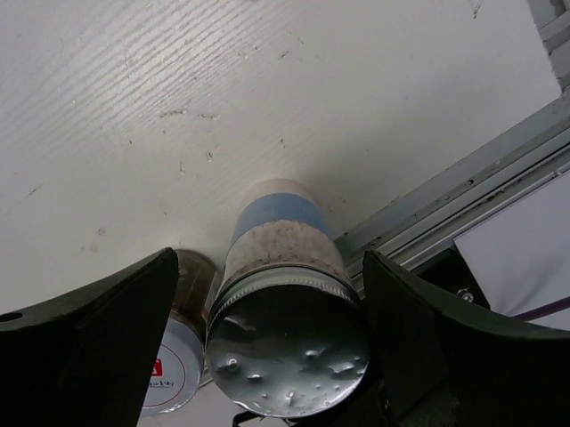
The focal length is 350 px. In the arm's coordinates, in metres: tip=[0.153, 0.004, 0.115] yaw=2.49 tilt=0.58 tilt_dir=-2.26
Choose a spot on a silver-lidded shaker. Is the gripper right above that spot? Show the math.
Silver-lidded shaker: pixel (289, 329)
Going straight down, the gripper lands at: (270, 257)
Error right in the image: about 0.006 m
Error up in the image: about -0.006 m
Image right, in the arm's axes = (cos(yaw), sin(yaw)) = (cos(2.49), sin(2.49)) = (-0.795, 0.606)
Image up, in the arm's axes = (-sin(yaw), cos(yaw)) = (-0.606, -0.795)
Move = error right * image right + error up * image up = 0.006 * (-0.795, 0.606) + (-0.006) * (-0.606, -0.795) = (-0.001, 0.008) m
Goal = tip + move = (0.153, 0.004) + (-0.001, 0.008) = (0.152, 0.012) m
Distance to move = sqrt((-0.001)^2 + 0.008^2) = 0.008 m
Lined up (within 0.02 m)? 0.008 < 0.02, so yes
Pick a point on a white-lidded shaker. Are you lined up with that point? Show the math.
White-lidded shaker: pixel (174, 366)
Going straight down, the gripper lands at: (270, 257)
Error right in the image: about -0.051 m
Error up in the image: about -0.068 m
Image right, in the arm's axes = (cos(yaw), sin(yaw)) = (cos(2.49), sin(2.49)) = (-0.795, 0.606)
Image up, in the arm's axes = (-sin(yaw), cos(yaw)) = (-0.606, -0.795)
Move = error right * image right + error up * image up = -0.051 * (-0.795, 0.606) + (-0.068) * (-0.606, -0.795) = (0.082, 0.023) m
Goal = tip + move = (0.153, 0.004) + (0.082, 0.023) = (0.235, 0.027) m
Distance to move = sqrt(0.082^2 + 0.023^2) = 0.085 m
Lined up (within 0.02 m)? 0.085 >= 0.02, so no
